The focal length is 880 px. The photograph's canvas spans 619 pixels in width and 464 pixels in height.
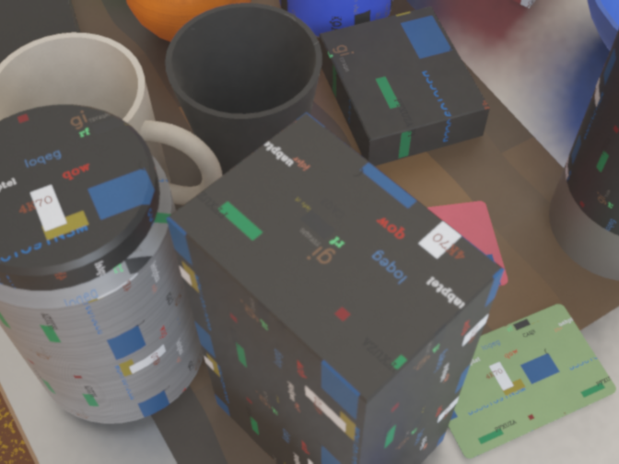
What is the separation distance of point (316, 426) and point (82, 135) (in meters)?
0.14

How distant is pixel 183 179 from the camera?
0.50 m

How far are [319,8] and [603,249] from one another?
0.731 feet

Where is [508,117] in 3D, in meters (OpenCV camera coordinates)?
(0.119, -0.069, 0.523)

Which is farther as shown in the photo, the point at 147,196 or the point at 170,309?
the point at 170,309

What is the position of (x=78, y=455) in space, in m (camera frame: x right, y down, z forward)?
(-0.109, 0.105, 0.419)

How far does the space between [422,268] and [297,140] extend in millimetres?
65

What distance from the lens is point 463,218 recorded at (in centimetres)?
48.4

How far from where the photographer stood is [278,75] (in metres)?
0.49

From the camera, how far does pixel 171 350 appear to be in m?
0.39

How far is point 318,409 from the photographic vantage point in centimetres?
29.7

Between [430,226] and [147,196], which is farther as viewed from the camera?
[147,196]

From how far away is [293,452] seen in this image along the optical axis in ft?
1.21

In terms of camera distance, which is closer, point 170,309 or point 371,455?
point 371,455

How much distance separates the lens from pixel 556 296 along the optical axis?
458 millimetres

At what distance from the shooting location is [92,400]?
395 mm

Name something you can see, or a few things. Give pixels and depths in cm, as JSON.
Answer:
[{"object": "box", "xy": [402, 86], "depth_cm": 50.2}, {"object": "card", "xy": [526, 380], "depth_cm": 43.3}, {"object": "jar", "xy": [76, 258], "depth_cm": 30.6}]

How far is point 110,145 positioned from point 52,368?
0.10 m
